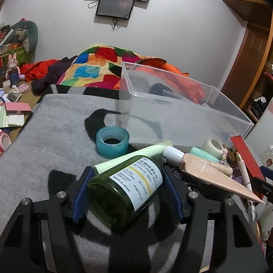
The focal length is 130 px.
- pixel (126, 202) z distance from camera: 7 centimetres
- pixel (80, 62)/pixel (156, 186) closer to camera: pixel (156, 186)
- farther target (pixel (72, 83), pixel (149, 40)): pixel (149, 40)
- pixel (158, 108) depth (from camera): 14 centimetres
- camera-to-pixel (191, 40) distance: 140 centimetres
